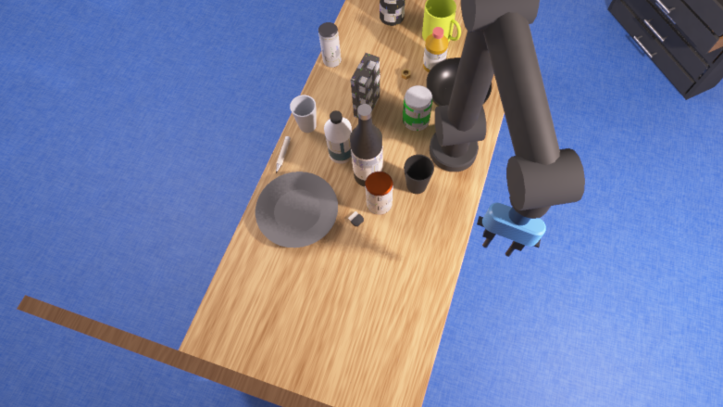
Which has the lower depth value, the cup at 417,171 or point 560,134? Reply in plain English.
Answer: Comparing the cup at 417,171 with point 560,134, the nearer to the camera is the cup at 417,171.
Which has the lower depth value, point 598,69 or the plate at 296,209? Reply in plain English.
Answer: Comparing point 598,69 with the plate at 296,209, the nearer to the camera is the plate at 296,209.
Which has the lower depth value, point 529,179 or the can at 379,192? Reply in plain English.
Answer: Comparing point 529,179 with the can at 379,192, the nearer to the camera is point 529,179.
Which has the lower depth value, point 97,219 or point 298,171? Reply in plain English.
Answer: Comparing point 97,219 with point 298,171, the nearer to the camera is point 298,171.
Which has the lower depth value, point 281,199 or point 237,108? Reply in plain English.
Answer: Comparing point 281,199 with point 237,108, the nearer to the camera is point 281,199.
